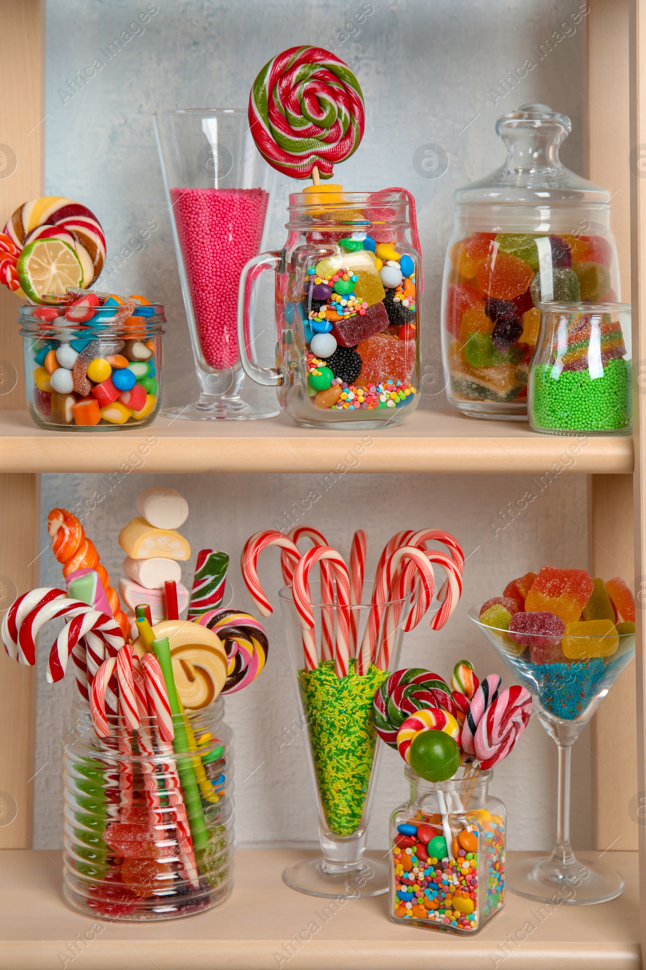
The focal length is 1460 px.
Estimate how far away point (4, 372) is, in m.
0.946
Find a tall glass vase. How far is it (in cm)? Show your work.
Position in the image: (338, 758)
Endpoints: (312, 583), (344, 897)
Apparent size = √((344 − 312)² + (897 − 583)²) = 316 px
True size ≈ 19.2 cm
Distance = focal length × true size ÷ apparent size = 1460 × 19.2 ÷ 316 = 88.7 cm
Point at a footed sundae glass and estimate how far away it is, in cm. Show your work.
Position in the image: (214, 241)
Endpoints: (208, 110), (220, 416)
Apparent size = √((220 − 208)² + (416 − 110)²) = 306 px
True size ≈ 18.3 cm
Distance = focal length × true size ÷ apparent size = 1460 × 18.3 ÷ 306 = 87.3 cm
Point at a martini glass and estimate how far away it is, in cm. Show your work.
Position in the image: (565, 726)
Endpoints: (550, 638), (571, 903)
Apparent size = √((571 − 550)² + (903 − 638)²) = 266 px
True size ≈ 15.9 cm
Distance = focal length × true size ÷ apparent size = 1460 × 15.9 ÷ 266 = 87.3 cm
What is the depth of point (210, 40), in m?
0.968
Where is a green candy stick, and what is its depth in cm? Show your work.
Position in the image: (181, 747)
Endpoints: (160, 636), (202, 848)
Apparent size = √((202 − 160)² + (848 − 636)²) = 216 px
True size ≈ 12.6 cm
Distance = focal length × true size ÷ apparent size = 1460 × 12.6 ÷ 216 = 85.2 cm
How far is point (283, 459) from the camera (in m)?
0.808
